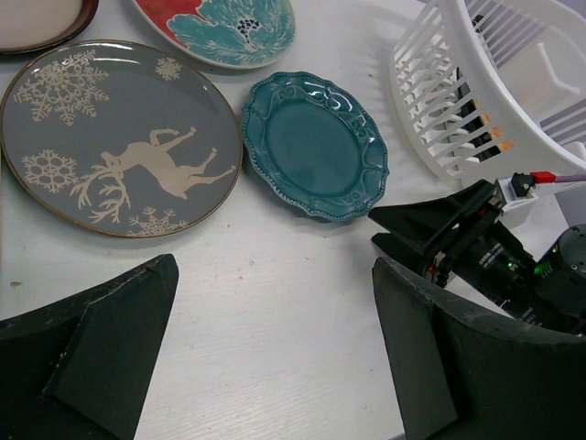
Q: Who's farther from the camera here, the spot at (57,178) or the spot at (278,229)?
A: When the spot at (57,178) and the spot at (278,229) are compared by camera distance, the farther is the spot at (278,229).
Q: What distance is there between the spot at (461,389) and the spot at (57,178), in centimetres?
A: In the real scene, the spot at (461,389) and the spot at (57,178) are separated by 33.8 centimetres, point to point.
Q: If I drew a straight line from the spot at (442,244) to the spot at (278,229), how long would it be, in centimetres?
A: The vector from the spot at (442,244) to the spot at (278,229) has a length of 17.2 centimetres.
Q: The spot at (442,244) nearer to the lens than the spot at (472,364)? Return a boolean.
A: False
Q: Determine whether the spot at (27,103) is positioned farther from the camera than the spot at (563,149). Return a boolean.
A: False
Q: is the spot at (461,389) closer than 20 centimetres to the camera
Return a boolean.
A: True
